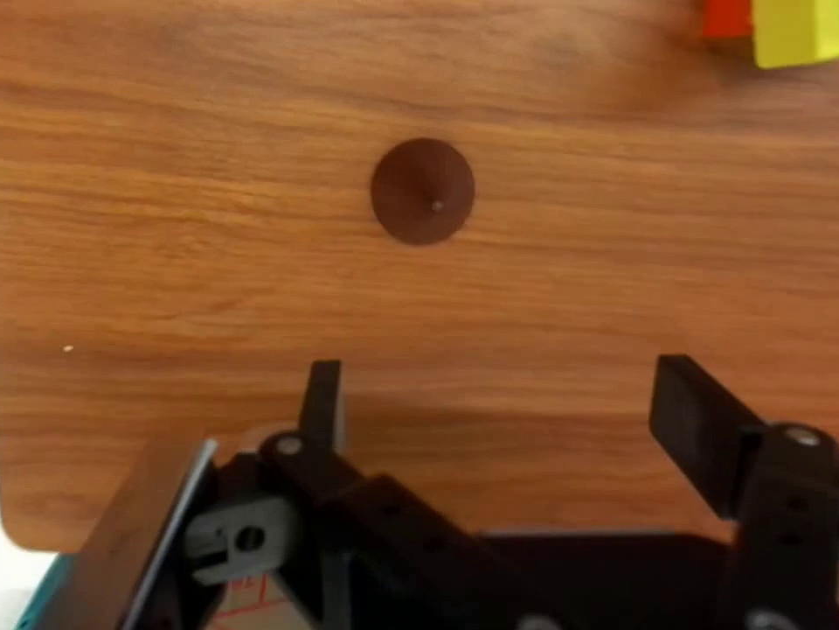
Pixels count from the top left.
The cone is roughly 3.9 centimeters across.
Measured from the camera, the cone is 23.9 centimeters away.
